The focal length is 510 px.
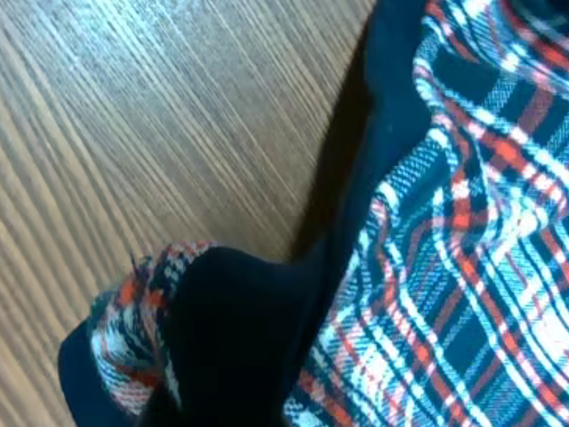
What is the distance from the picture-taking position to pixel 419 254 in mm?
220

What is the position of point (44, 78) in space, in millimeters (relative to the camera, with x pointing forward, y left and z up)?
(184, 92, 52)

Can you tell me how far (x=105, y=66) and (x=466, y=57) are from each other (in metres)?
0.144

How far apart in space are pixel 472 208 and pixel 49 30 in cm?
18.4

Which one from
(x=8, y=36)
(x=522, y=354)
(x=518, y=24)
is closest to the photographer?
(x=8, y=36)

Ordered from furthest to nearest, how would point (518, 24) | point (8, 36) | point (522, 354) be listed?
point (522, 354), point (518, 24), point (8, 36)

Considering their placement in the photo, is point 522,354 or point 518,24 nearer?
point 518,24

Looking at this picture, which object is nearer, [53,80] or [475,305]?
[53,80]

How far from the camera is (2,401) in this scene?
20.2cm

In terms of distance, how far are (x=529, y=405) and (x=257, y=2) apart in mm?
215

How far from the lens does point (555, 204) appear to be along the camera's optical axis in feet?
0.748

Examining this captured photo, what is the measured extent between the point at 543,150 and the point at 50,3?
205 millimetres

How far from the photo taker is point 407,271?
0.219m

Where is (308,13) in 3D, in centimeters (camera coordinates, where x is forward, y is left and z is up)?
(20.0, -0.9, 7.9)

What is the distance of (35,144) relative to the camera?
18.7 centimetres

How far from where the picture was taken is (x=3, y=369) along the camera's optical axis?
7.87 inches

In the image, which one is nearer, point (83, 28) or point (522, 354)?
point (83, 28)

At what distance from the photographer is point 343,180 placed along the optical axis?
0.214 metres

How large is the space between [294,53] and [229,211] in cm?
6.8

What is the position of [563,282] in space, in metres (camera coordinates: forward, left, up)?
(0.238, -0.120, -0.030)

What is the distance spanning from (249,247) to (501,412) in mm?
140

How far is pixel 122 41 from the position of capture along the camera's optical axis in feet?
0.614

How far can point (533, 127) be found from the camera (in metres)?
0.220
